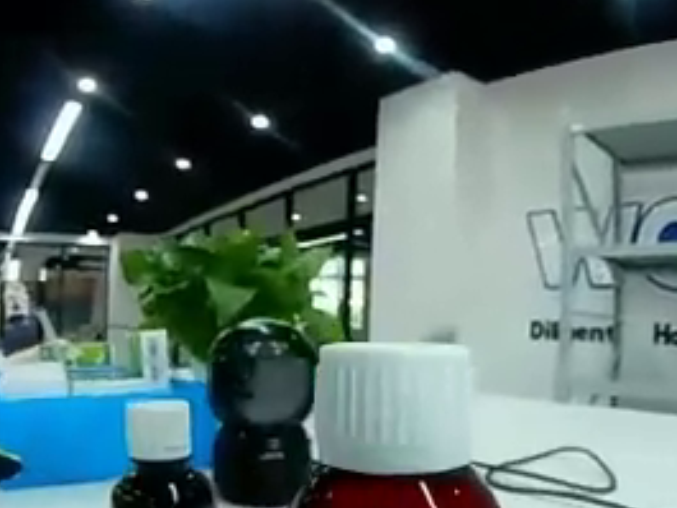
What's the depth to the spot at (440, 425), in meters? Leave out the unit.
0.08

depth check: the spot at (509, 328) vs the spot at (614, 348), which is farther
spot at (509, 328)

Is it more than 5.3 meters from the camera to the spot at (180, 103)? Write 1 for yes and 0 for no.
0

Out of the spot at (491, 468) and the spot at (215, 59), which is closer in?
spot at (491, 468)

Give me the depth of the spot at (519, 302). Measure in meters. Leave out the unit.
2.93

Now find how far the spot at (519, 302) is from the spot at (509, 328). Measure in meters. Leave out the unit.
0.16

